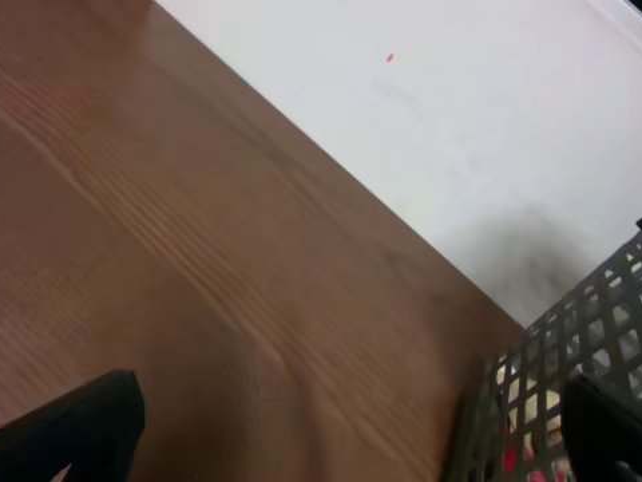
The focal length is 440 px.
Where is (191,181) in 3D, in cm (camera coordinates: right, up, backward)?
(-13.5, 6.3, -46.9)

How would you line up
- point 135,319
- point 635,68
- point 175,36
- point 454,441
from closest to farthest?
point 135,319
point 454,441
point 635,68
point 175,36

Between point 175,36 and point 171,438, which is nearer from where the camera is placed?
point 171,438

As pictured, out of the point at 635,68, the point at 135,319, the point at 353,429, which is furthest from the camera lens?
the point at 635,68

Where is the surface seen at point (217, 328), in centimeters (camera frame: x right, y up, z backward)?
(-8.6, -7.3, -37.0)

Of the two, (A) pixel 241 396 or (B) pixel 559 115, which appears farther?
(B) pixel 559 115

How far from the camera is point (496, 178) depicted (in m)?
0.577

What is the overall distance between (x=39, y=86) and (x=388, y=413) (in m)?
0.464

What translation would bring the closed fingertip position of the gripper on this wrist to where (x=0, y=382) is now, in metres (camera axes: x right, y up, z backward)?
(-0.196, -0.050, -0.175)

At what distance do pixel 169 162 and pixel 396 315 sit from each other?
0.992ft

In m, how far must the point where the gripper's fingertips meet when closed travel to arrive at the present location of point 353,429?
0.310

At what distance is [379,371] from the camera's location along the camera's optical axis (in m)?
0.433

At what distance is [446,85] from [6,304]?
1.689ft

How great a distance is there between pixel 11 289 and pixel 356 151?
1.516 ft

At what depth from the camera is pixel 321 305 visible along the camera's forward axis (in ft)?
1.477

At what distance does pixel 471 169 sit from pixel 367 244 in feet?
0.593

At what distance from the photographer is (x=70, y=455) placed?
0.252 feet

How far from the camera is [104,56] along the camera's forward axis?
0.529 meters

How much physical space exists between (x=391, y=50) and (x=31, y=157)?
1.398 feet

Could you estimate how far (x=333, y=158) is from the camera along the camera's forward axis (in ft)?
2.188

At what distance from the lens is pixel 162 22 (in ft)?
2.156

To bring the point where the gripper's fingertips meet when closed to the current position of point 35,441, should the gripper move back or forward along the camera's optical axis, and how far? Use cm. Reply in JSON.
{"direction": "back", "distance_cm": 2.6}

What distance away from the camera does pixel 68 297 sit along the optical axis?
1.060 ft

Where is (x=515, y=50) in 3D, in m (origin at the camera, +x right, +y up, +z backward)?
(0.235, 0.230, -0.507)

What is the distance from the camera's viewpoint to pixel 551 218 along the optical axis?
567 millimetres

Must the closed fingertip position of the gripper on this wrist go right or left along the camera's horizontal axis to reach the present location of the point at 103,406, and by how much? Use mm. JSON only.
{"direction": "left", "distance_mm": 47}

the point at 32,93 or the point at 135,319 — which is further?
the point at 32,93
